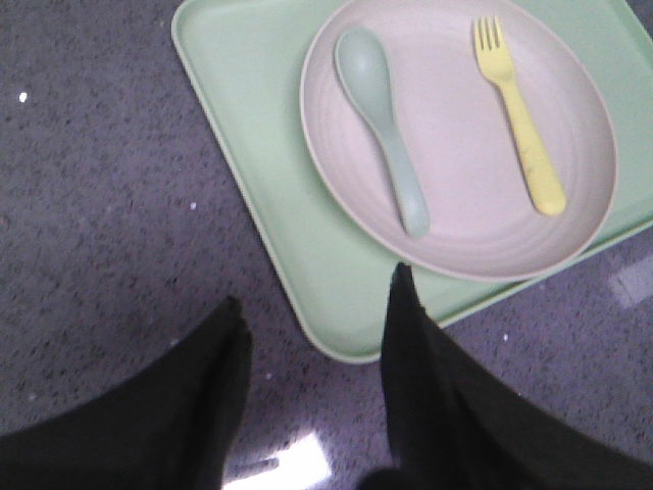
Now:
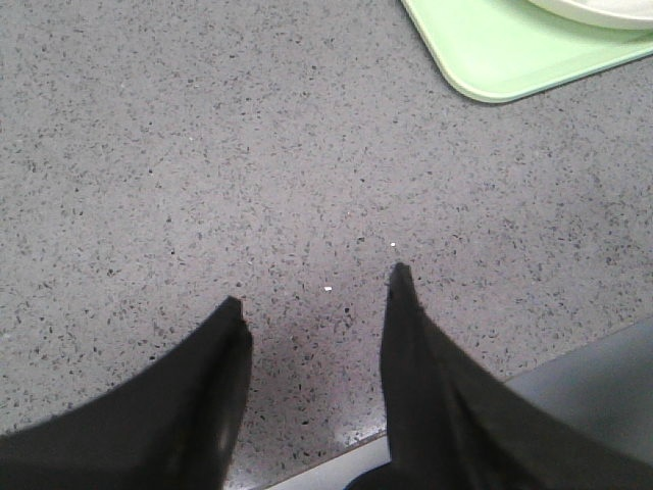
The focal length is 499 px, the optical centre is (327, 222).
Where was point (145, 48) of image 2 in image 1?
out of view
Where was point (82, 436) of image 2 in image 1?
on the gripper
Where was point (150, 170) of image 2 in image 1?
out of view
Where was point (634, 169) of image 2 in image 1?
hidden
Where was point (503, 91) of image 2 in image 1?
[365, 353]
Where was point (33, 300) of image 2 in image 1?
out of view
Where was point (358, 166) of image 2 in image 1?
hidden
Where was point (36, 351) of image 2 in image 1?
out of view
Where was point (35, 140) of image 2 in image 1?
out of view
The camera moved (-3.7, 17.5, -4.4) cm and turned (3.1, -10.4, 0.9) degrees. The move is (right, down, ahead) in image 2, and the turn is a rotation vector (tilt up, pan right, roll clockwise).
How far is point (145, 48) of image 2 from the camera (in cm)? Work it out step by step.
Same point in image 1: out of view, so can't triangulate
Depth by eye ≈ 32.5 cm
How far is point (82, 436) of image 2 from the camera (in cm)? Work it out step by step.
Same point in image 1: it moves with the camera, so can't triangulate
Depth by eye ≈ 6.3 cm
